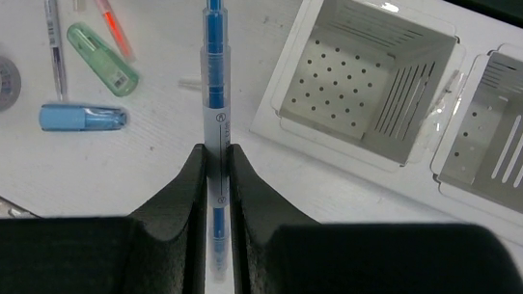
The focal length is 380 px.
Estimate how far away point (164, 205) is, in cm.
8.6
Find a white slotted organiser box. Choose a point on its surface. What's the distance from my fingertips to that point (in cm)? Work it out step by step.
Where the fingertips would meet: pixel (219, 142), depth ≈ 14.9 cm
White slotted organiser box: pixel (396, 86), depth ≈ 27.6 cm
Forward = object depth - fingertip depth = 27.6 - 14.9 = 12.7 cm
Right of the fingertips ≈ 12.8 cm
Down from the fingertips ≈ -2.5 cm
Distance = √(forward² + right² + down²) = √(12.7² + 12.8² + (-2.5)²) = 18.2 cm
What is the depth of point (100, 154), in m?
0.368
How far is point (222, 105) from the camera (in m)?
0.131
